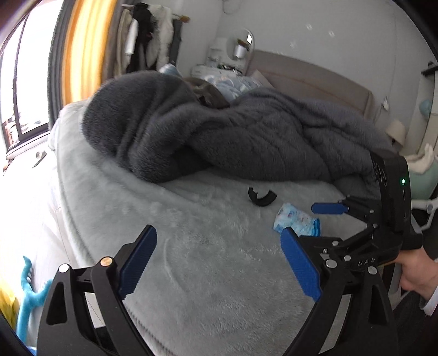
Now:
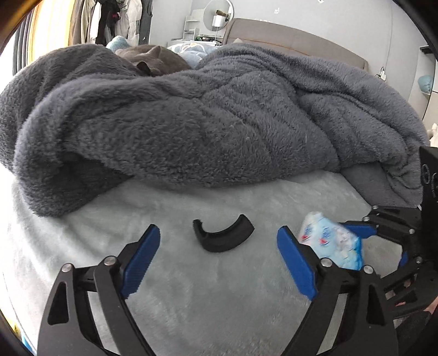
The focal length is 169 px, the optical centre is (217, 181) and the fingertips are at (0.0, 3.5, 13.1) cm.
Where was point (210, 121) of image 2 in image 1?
[255, 142]
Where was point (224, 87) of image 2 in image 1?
[258, 123]
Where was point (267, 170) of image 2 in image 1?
[282, 173]
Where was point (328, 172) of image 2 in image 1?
[322, 181]
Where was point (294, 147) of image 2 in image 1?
[297, 162]
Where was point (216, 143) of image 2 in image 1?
[258, 154]
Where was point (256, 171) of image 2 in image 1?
[276, 172]
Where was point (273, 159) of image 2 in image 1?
[285, 167]
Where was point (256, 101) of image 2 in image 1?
[276, 133]
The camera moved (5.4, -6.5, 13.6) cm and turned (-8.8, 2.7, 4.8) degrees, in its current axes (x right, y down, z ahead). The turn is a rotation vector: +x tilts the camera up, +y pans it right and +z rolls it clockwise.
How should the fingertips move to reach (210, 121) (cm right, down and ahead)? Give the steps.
Match in image 1: (255, 142)
Lens distortion: small
Without the rotation = (255, 142) rotated by (8.8, -2.7, -4.8) degrees = (244, 111)
Shift in x = 244 - 210 = 34 px
Pixels from centre = 244 - 217 = 27 px
Depth = (focal length · move right - pixels from centre · move ahead) / shift = (169 · 5.4 - 27 · 13.6) / 34 = (912.6 - 367.2) / 34 = 545.4 / 34 = 16.0 cm
Right of the camera ≈ -0.8 cm
Down from the camera ≈ -5.9 cm
From the fingertips = (right, down, depth) - fingertips = (-0.8, -5.9, 16.0) - (0.0, 3.5, 13.1) = (-0.8, -9.4, 2.9) cm
Is that point where the fingertips would close? no
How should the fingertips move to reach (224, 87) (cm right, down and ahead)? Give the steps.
Match in image 1: (258, 123)
Lens distortion: too large to triangulate
Estimated depth ≈ 20.5 cm
Right of the camera ≈ 0.9 cm
Down from the camera ≈ -12.9 cm
From the fingertips = (right, down, depth) - fingertips = (0.9, -12.9, 20.5) - (0.0, 3.5, 13.1) = (0.9, -16.4, 7.4) cm
Is that point where the fingertips would close? no
